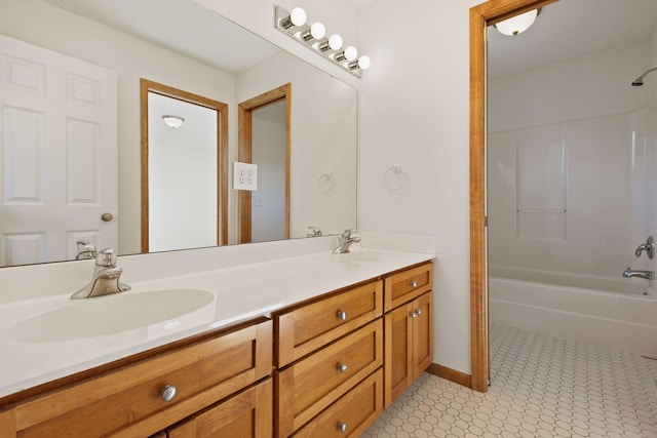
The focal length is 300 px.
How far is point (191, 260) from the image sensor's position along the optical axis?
119 centimetres

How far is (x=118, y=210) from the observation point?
3.43 feet

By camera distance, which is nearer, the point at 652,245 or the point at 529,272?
the point at 652,245

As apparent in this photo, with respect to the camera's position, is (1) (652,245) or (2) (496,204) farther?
(2) (496,204)

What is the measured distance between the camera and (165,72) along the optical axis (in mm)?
1153

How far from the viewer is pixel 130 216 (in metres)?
1.07

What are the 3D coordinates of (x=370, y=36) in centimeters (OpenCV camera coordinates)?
(28, -122, 202)

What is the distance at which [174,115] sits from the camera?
1185 millimetres

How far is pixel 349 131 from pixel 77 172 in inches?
58.4

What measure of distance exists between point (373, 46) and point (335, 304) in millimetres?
1745

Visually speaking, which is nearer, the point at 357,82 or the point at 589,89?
the point at 357,82

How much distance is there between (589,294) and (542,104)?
6.15 ft

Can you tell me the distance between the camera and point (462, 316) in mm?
1657

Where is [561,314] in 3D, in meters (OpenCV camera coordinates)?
(1.68, 0.69, 2.19)

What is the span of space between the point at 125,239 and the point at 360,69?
1.71m

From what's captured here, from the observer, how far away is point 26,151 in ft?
2.81

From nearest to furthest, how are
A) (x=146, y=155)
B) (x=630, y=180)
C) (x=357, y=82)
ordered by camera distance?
(x=146, y=155)
(x=357, y=82)
(x=630, y=180)

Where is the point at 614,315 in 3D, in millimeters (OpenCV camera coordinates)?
(1885, 636, 1995)

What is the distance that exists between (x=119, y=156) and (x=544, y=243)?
11.3 feet

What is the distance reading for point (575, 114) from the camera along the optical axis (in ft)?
9.12

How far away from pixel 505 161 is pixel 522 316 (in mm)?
1621

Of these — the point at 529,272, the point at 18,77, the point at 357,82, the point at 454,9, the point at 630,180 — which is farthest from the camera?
the point at 529,272

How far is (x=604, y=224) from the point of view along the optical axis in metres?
2.67
